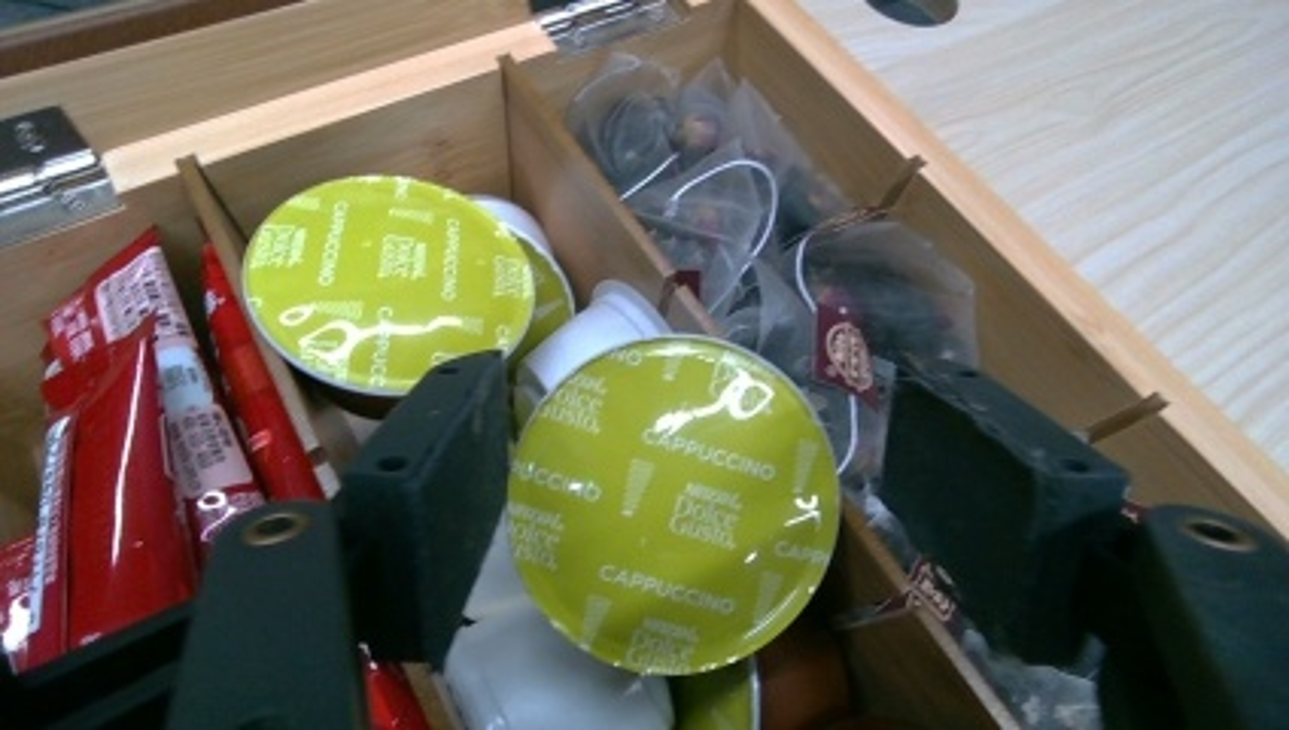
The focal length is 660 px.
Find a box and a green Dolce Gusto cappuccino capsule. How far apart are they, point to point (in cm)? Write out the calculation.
Box: at (302, 95), depth ≈ 14.2 cm
Green Dolce Gusto cappuccino capsule: at (673, 509), depth ≈ 10.2 cm
Offset in the image plane ≈ 11.3 cm
Depth offset = 14.2 - 10.2 = 4.0 cm
Straight-line distance = √(offset in the image plane² + depth offset²) = √(11.3² + 4.0²) = 12.0 cm
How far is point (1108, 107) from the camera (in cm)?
28.7
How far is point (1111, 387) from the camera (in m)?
0.134
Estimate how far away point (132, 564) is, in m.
0.090
